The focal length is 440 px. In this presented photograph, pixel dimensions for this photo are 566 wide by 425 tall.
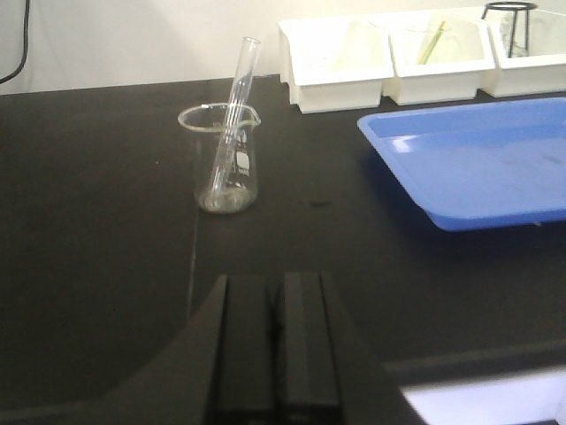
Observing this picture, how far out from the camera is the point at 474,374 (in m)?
0.293

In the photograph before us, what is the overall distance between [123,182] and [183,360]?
1.579ft

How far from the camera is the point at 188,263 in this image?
39.0cm

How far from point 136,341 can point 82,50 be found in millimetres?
741

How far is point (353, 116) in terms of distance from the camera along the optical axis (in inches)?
26.93

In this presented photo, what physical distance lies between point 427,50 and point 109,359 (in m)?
0.677

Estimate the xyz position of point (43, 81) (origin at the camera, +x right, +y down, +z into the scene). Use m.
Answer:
(-0.468, -0.231, 0.897)

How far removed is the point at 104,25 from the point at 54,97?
0.173 meters

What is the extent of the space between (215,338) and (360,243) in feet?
1.085

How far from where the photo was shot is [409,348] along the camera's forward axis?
300 millimetres

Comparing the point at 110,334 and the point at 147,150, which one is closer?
the point at 110,334

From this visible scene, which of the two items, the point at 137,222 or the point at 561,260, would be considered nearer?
the point at 561,260

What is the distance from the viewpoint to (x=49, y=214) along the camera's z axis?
47.3 centimetres

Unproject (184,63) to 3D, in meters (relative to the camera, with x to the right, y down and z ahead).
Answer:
(-0.185, -0.273, 0.912)

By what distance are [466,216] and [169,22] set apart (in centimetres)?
71.5

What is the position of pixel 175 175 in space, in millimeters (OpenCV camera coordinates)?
(-120, -23, 538)

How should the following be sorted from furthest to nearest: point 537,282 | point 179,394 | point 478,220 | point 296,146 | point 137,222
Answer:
1. point 296,146
2. point 137,222
3. point 478,220
4. point 537,282
5. point 179,394

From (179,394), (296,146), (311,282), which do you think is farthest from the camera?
(296,146)

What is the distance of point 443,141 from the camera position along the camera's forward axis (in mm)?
578

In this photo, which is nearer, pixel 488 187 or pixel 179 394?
pixel 179 394

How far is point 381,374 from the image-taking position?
0.076 metres

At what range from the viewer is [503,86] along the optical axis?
0.712 metres

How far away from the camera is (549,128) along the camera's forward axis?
1.953 ft
